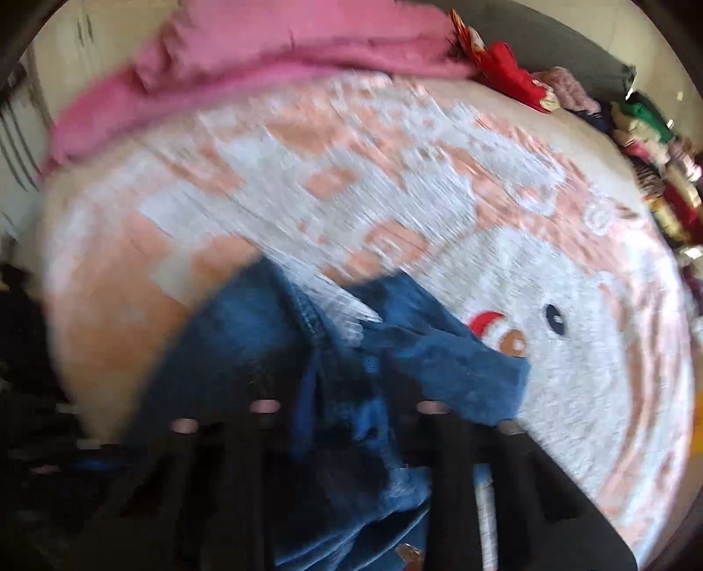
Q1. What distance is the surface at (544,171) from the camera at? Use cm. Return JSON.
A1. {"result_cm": 30.1}

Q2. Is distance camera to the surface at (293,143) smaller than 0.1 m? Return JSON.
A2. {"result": false}

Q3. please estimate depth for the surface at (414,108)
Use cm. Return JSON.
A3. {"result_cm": 34.8}

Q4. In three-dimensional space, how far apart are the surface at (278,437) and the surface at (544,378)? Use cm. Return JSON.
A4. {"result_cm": 18.2}

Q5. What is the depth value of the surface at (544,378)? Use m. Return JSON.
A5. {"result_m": 0.148}

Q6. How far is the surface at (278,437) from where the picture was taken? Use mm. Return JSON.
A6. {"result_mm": 65}

